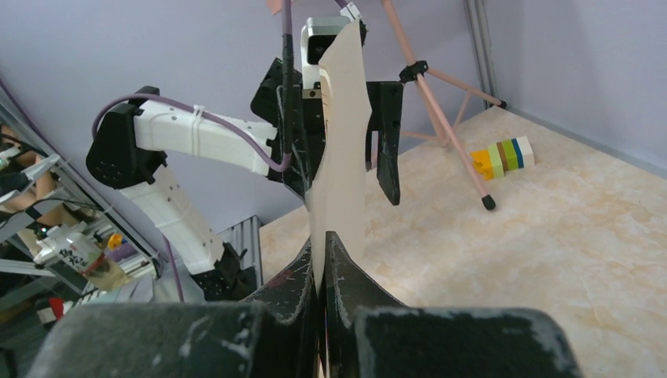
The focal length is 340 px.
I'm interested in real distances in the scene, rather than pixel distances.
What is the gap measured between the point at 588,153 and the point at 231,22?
754 mm

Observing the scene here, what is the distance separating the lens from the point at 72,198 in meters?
0.80

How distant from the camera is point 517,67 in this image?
2.580 feet

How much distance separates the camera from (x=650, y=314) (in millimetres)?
404

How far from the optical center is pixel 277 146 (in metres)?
0.44

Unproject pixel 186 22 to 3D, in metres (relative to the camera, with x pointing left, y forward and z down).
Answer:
(0.302, 0.689, -0.345)

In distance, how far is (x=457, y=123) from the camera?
0.82m

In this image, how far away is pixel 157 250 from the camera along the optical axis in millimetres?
942

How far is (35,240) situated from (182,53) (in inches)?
24.85

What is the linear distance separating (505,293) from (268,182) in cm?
62.8

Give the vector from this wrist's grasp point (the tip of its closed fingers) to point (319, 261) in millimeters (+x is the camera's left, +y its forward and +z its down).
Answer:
(0, -42, 2)

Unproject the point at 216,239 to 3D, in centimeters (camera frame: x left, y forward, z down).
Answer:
(21.0, 61.0, 8.5)

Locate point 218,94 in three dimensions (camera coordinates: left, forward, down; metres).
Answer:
(0.264, 0.775, -0.222)

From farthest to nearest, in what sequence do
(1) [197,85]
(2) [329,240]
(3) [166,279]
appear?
(3) [166,279] > (1) [197,85] > (2) [329,240]

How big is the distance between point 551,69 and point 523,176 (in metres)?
0.24

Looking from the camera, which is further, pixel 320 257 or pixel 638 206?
pixel 638 206

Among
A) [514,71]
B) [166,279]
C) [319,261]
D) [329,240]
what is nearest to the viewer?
[319,261]

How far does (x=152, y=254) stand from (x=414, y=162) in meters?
0.75

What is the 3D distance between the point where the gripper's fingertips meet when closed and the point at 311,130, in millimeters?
216

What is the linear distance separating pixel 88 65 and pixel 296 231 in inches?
22.08

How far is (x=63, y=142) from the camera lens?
75.0cm

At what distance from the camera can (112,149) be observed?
43.7cm

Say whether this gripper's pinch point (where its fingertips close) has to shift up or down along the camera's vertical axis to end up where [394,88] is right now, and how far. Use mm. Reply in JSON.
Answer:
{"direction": "up", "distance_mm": 121}

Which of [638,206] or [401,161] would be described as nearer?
[638,206]

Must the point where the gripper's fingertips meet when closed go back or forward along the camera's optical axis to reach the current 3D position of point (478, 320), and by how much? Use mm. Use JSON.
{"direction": "back", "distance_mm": 116}

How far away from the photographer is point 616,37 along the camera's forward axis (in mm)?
533

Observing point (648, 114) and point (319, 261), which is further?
point (648, 114)
